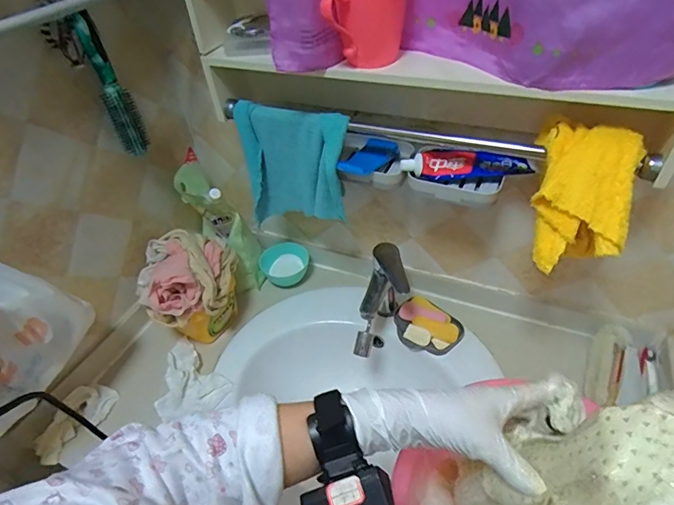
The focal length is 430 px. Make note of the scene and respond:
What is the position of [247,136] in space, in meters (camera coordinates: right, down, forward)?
(-0.136, -0.177, 0.658)

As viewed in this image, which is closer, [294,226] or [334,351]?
[334,351]

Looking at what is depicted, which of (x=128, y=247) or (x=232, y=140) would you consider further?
(x=232, y=140)

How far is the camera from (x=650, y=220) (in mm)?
599

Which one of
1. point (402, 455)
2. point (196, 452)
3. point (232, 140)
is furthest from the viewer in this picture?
point (232, 140)

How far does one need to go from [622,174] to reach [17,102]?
723mm

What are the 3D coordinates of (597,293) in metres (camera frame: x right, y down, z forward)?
(0.432, 0.068, 0.710)

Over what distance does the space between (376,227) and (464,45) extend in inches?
15.17

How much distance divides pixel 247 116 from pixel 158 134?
247 millimetres

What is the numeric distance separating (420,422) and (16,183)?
1.955 feet

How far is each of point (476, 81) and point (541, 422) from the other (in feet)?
1.181

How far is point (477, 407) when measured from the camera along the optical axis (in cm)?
35.1

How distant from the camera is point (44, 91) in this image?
56.3 centimetres

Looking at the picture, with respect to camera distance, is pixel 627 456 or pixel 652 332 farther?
pixel 652 332

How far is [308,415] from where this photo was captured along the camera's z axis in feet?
1.145

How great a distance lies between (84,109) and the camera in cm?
63.1

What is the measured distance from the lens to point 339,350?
2.622 feet

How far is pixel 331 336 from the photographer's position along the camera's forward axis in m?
0.804

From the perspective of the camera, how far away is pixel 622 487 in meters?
0.254

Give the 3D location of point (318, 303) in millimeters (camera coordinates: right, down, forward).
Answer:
(-36, 101, 840)

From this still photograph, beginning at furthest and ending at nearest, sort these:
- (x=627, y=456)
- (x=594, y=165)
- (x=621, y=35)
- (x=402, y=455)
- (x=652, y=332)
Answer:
(x=652, y=332), (x=402, y=455), (x=594, y=165), (x=621, y=35), (x=627, y=456)

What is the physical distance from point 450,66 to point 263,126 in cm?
28.1

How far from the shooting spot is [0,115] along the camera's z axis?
55.4 cm
